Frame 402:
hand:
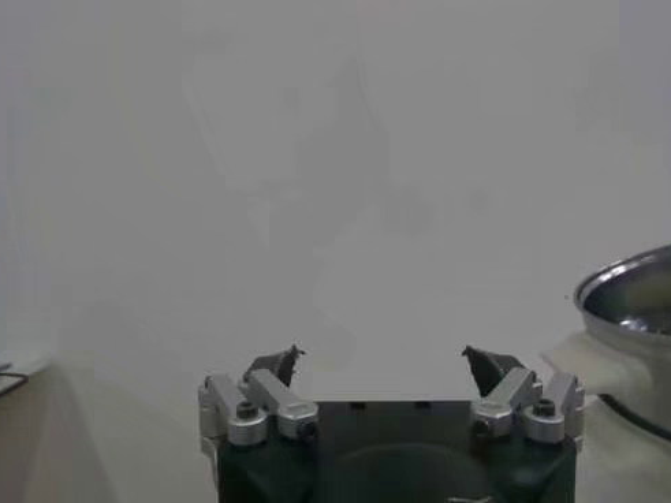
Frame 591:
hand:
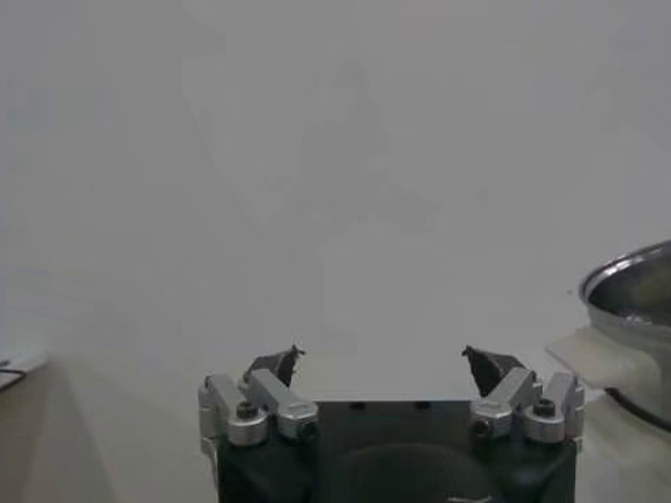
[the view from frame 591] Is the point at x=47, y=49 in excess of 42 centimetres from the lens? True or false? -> true
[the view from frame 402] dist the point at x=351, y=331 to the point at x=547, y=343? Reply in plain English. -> That's roughly 30.3 centimetres.
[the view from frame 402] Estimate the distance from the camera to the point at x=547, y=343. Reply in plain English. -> Depth: 67.5 centimetres.
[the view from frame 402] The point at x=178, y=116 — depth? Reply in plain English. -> That's 61.5 centimetres.
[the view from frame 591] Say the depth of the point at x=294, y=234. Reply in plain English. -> Maybe 63.8 centimetres.
